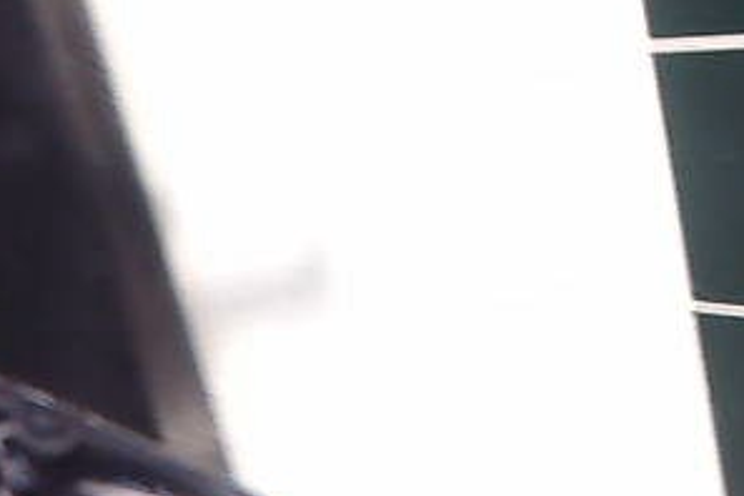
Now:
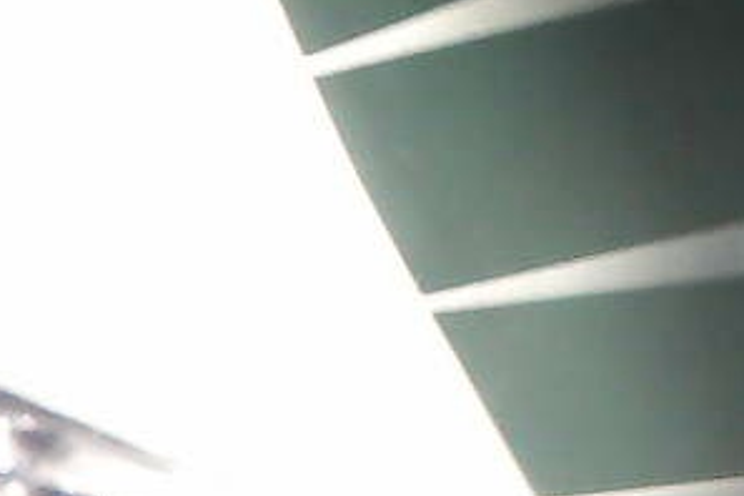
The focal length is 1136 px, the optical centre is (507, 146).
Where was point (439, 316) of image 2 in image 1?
[703, 320]
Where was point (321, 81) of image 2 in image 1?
[657, 62]
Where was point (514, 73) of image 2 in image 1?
out of view
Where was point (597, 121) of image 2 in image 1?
out of view
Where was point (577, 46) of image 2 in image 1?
out of view
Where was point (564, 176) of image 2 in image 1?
out of view
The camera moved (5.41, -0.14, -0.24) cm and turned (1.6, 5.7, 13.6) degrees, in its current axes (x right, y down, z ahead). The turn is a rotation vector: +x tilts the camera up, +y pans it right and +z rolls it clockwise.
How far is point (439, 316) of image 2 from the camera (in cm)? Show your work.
Same point in image 1: (703, 320)
Lens distortion: small
With the camera's turn undone = (703, 320) rotated by (-1.6, -5.7, -13.6) degrees = (628, 312)
Disparity in x = 628 − 439 = 189 px
Pixels from centre = 628 − 507 = 121 px
Depth = (focal length × move right − pixels from centre × move ahead) ÷ disparity = (1136 × 5.41 − 121 × (-0.24)) ÷ 189 = (6145.76 − (-29.04)) ÷ 189 = 6174.8 ÷ 189 = 32.7 cm
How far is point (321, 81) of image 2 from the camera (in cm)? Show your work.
Same point in image 1: (657, 62)
Lens distortion: small
With the camera's turn undone = (657, 62) rotated by (-1.6, -5.7, -13.6) degrees = (524, 75)
Disparity in x = 524 − 321 = 203 px
Pixels from centre = 524 − 507 = 17 px
Depth = (focal length × move right − pixels from centre × move ahead) ÷ disparity = (1136 × 5.41 − 17 × (-0.24)) ÷ 203 = (6145.76 − (-4.08)) ÷ 203 = 6149.84 ÷ 203 = 30.3 cm
